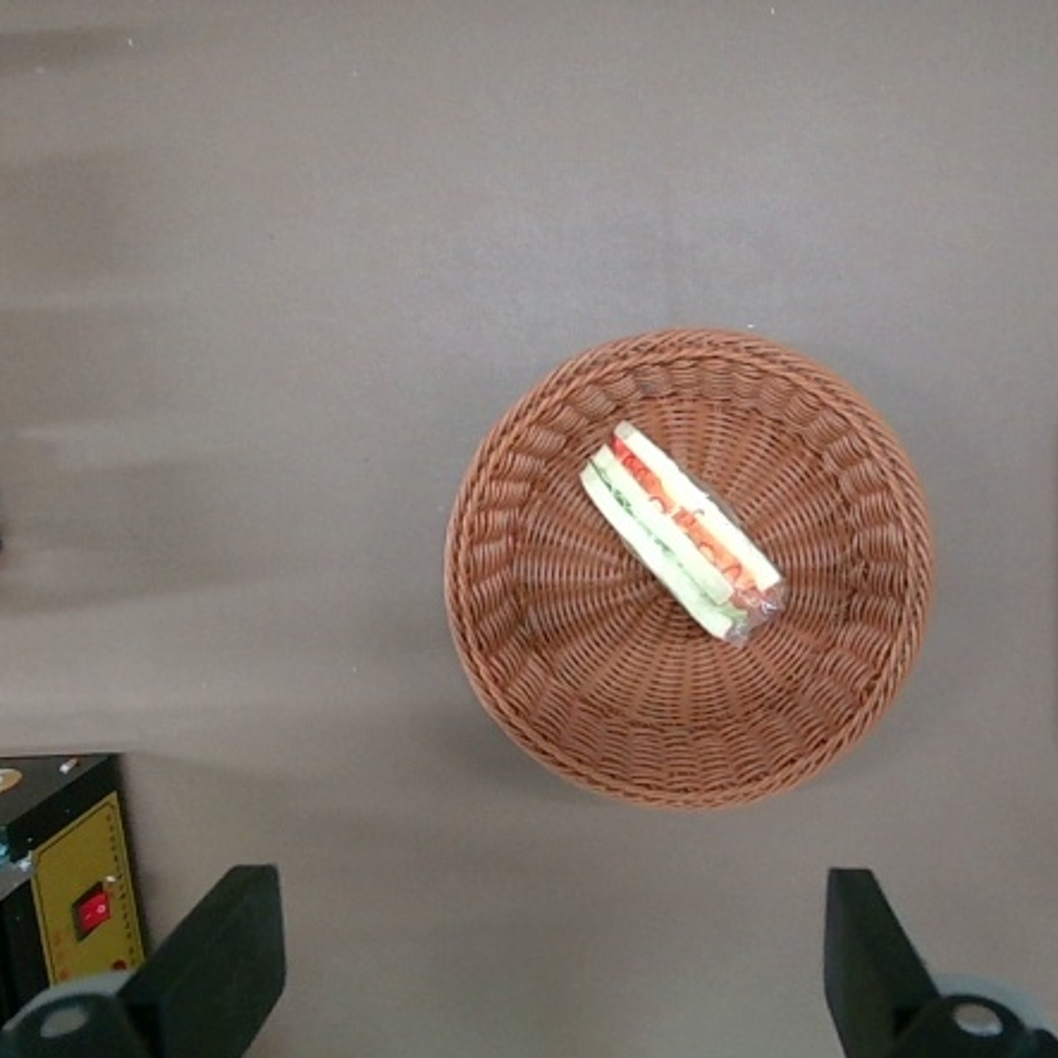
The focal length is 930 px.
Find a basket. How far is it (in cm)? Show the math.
Pixel: (593, 669)
Opposite edges: (447, 568), (930, 568)
Apparent span = 930 - 447 = 483 px
Actual span ≈ 28.9 cm
Distance = focal length × actual span / apparent span = 930 × 28.9 / 483 = 55.6 cm
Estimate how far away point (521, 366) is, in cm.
58.7
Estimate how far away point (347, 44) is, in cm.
55.3
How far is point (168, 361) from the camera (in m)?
0.588
